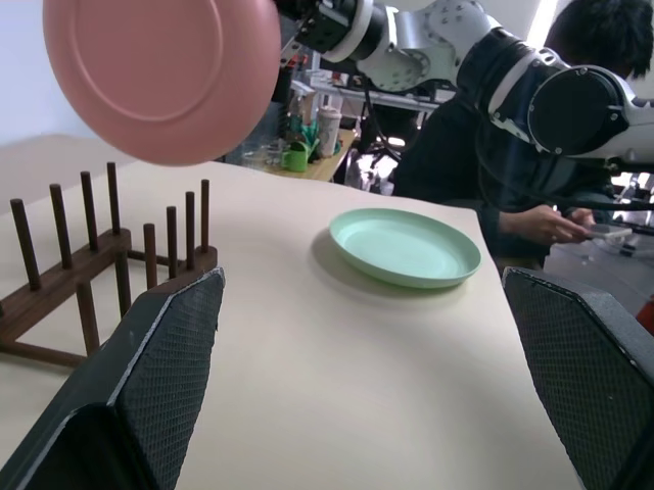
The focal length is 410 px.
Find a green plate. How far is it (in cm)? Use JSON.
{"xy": [401, 247], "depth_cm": 52.1}
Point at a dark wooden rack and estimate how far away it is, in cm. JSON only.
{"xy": [31, 303], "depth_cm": 30.4}
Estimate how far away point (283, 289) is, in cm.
40.3
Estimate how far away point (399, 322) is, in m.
0.38
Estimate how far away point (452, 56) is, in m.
0.37
